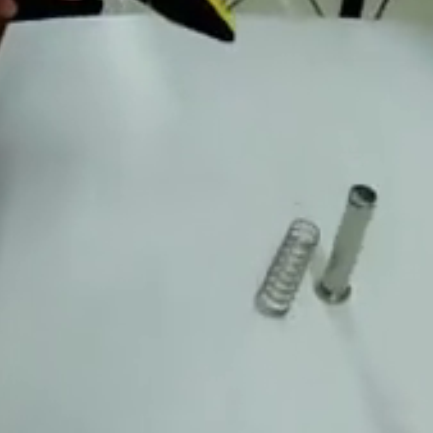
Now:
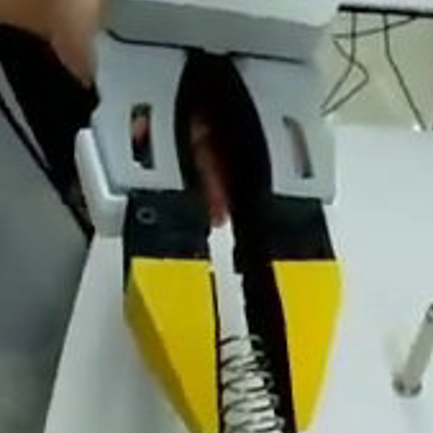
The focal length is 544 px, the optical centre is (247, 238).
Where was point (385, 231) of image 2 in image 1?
[292, 120]
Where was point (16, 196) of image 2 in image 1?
out of view
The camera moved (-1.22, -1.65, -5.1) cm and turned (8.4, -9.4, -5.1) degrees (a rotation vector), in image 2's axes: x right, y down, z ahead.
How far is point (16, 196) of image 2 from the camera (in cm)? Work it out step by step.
In image 1: out of view, so can't triangulate
Depth ≈ 30.8 cm
